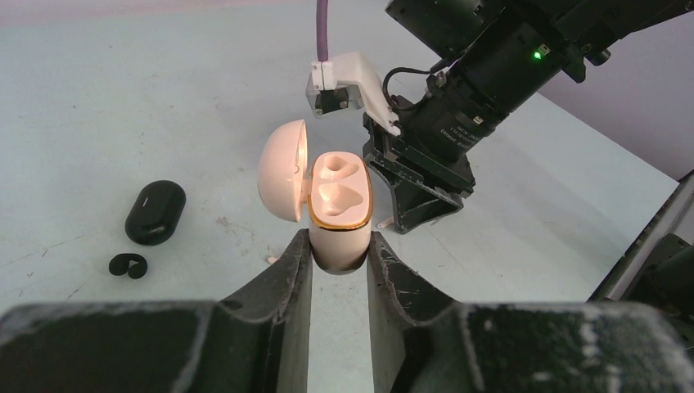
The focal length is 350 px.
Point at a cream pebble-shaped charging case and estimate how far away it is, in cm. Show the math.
Position in the image: (333, 190)
Edges: (271, 135), (367, 243)
Size in pixels = √((367 - 271)² + (243 - 135)²) = 144 px
Real size ≈ 5.2 cm
Distance = focal length × real size / size in pixels = 350 × 5.2 / 144 = 12.6 cm
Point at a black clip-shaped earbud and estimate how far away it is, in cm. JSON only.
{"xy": [128, 264], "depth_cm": 28.2}
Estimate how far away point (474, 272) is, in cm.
35.2
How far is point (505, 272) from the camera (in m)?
0.360
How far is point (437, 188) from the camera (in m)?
0.292
